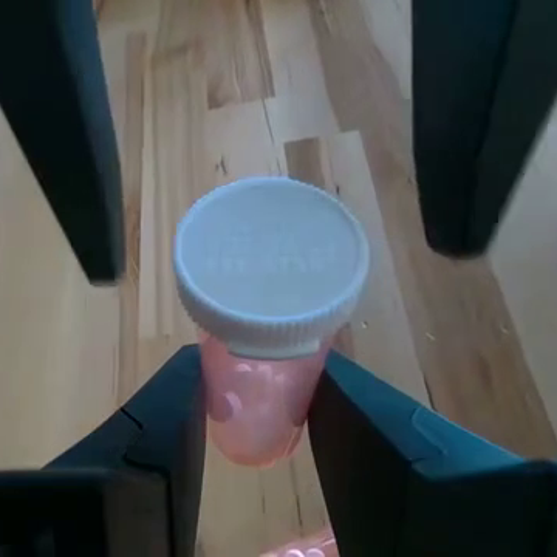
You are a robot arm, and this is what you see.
Find the true width of the white cap located at x=271, y=248. (Unit: cm) Answer: 2.6
Depth reading at the white cap located at x=271, y=248? (Unit: cm) Answer: 6.9
